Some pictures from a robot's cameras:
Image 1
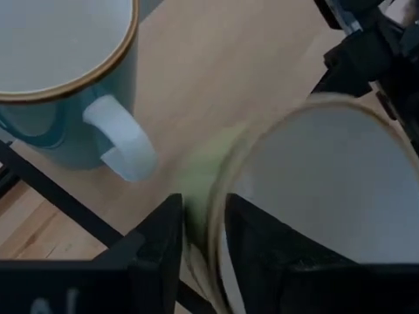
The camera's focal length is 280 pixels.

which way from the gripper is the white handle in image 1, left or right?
Left.

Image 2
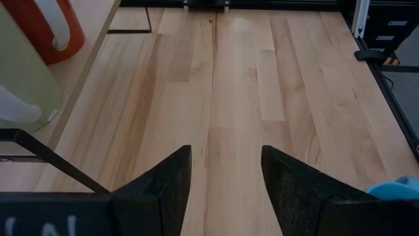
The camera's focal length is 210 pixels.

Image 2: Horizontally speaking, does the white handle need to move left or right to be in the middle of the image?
Right.

